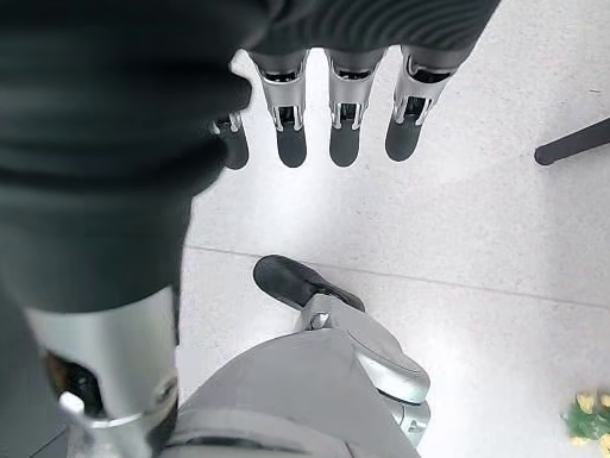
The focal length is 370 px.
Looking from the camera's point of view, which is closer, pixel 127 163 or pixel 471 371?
pixel 127 163

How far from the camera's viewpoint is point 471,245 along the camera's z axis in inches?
24.55

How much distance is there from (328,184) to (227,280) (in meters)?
0.23

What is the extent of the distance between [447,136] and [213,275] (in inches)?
17.73

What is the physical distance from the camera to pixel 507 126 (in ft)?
2.12

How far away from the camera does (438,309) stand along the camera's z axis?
61.0 centimetres

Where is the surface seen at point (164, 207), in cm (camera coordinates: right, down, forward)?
(-2.2, -0.3, 5.9)

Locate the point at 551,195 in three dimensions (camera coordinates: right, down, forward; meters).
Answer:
(0.407, -0.054, 0.638)

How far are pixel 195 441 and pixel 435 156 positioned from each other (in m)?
0.62

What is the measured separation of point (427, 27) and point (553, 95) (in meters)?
0.71

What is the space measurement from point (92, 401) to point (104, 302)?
0.03 meters

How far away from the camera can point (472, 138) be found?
2.109 feet

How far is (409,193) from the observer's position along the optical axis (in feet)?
2.06

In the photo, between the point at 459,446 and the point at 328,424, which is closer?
the point at 328,424

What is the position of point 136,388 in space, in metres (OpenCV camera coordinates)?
(-0.034, 0.032, 0.073)

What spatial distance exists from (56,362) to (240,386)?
8.8 centimetres

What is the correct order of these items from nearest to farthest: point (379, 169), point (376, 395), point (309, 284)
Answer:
1. point (376, 395)
2. point (309, 284)
3. point (379, 169)

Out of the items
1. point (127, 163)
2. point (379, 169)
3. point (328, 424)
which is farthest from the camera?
point (379, 169)

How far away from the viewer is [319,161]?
0.63 m

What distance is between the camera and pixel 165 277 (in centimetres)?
6.6

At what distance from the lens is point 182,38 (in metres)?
0.05

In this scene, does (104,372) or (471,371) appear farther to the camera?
(471,371)

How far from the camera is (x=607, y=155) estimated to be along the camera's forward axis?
0.65 m
